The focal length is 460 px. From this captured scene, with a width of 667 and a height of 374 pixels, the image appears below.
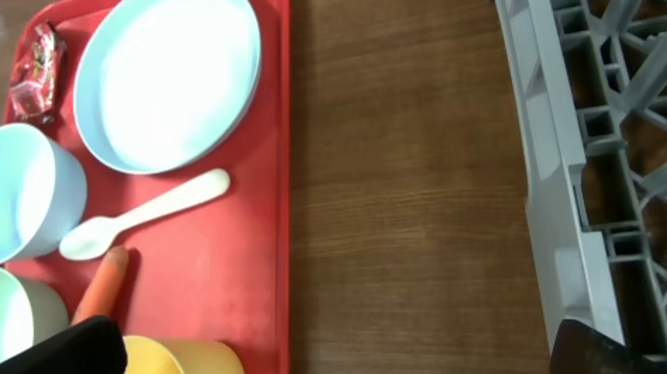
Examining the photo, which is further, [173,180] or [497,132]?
[173,180]

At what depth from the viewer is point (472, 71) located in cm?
32.1

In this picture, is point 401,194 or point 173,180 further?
point 173,180

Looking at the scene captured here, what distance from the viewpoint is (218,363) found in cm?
29.1

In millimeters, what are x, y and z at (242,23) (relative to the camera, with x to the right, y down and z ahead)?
(-77, -140, 386)

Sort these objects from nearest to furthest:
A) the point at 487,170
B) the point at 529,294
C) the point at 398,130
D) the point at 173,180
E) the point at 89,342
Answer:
1. the point at 89,342
2. the point at 529,294
3. the point at 487,170
4. the point at 398,130
5. the point at 173,180

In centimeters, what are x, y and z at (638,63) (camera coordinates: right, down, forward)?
(18.8, -7.6, 27.7)

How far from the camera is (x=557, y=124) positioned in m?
0.199

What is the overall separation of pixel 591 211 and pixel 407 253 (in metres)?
0.115

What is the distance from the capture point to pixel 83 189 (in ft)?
1.279

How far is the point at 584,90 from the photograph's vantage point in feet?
0.942

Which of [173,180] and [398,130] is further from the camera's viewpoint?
[173,180]

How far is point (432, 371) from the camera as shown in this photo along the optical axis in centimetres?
28.6

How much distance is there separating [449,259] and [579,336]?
21.5cm

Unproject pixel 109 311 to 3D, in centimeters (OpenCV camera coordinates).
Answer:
(-17.3, 9.6, 35.2)

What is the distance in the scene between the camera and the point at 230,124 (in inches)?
13.65

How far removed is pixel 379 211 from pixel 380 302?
2.42 inches

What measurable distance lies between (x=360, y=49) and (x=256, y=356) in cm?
23.9

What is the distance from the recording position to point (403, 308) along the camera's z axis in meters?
0.300

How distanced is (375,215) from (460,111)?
0.309 feet

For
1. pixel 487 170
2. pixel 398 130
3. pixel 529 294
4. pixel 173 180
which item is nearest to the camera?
pixel 529 294

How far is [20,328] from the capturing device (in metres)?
0.385

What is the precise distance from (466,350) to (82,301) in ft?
0.924
